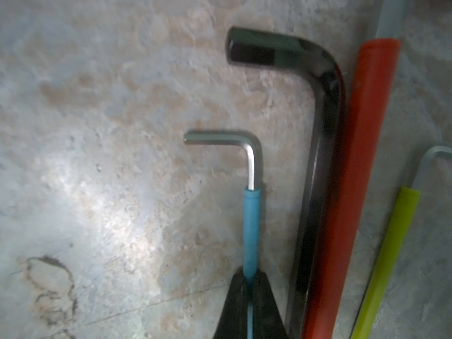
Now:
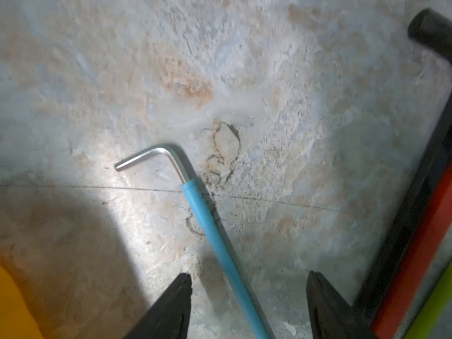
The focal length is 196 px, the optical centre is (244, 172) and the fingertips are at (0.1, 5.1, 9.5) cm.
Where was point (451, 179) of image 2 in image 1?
[338, 216]
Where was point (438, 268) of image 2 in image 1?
[360, 287]
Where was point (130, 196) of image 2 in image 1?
out of view
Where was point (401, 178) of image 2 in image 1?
[287, 225]
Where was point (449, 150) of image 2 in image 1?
[325, 188]
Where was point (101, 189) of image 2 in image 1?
out of view
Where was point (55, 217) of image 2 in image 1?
out of view
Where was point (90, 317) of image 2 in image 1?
out of view
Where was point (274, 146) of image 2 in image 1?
[114, 255]
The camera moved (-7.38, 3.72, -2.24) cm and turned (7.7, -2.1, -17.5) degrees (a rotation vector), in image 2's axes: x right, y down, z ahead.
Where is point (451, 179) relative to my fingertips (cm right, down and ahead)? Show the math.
In image 1: (338, 216)
Lens distortion: small
Corrected for the turn = (338, 216) rotated by (-7.7, 2.1, 17.5) degrees = (329, 275)
Parallax in x = 329 − 451 = -122 px
Pixels from centre = 329 − 244 = 85 px
Depth = (focal length × move right − pixels from centre × move ahead) ÷ parallax = (196 × (-7.38) − 85 × (-2.24)) ÷ (-122) = (-1446.48 − (-190.4)) ÷ (-122) = -1256.08 ÷ (-122) = 10.3 cm
Right of the camera = (x − centre x) × depth ÷ focal length = (451 − 244) × 10.3 ÷ 196 = 10.9 cm
Down from the camera = (y − centre y) × depth ÷ focal length = (179 − 172) × 10.3 ÷ 196 = 0.4 cm
Offset = (right, down, depth) − fingertips = (10.9, 0.4, 10.3) − (0.1, 5.1, 9.5) = (10.8, -4.7, 0.8) cm
Would closing now pinch that exact spot? no
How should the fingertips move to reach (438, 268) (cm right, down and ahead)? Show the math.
In image 1: (360, 287)
Lens distortion: small
Corrected for the turn = (360, 287) rotated by (-7.7, 2.1, 17.5) degrees = (333, 365)
Parallax in x = 333 − 438 = -105 px
Pixels from centre = 333 − 244 = 89 px
Depth = (focal length × move right − pixels from centre × move ahead) ÷ parallax = (196 × (-7.38) − 89 × (-2.24)) ÷ (-105) = (-1446.48 − (-199.36)) ÷ (-105) = -1247.12 ÷ (-105) = 11.9 cm
Right of the camera ≈ 11.8 cm
Down from the camera ≈ 5.5 cm
Offset = (right, down, depth) − fingertips = (11.8, 5.5, 11.9) − (0.1, 5.1, 9.5) = (11.7, 0.4, 2.4) cm
Would closing now pinch that exact spot? no
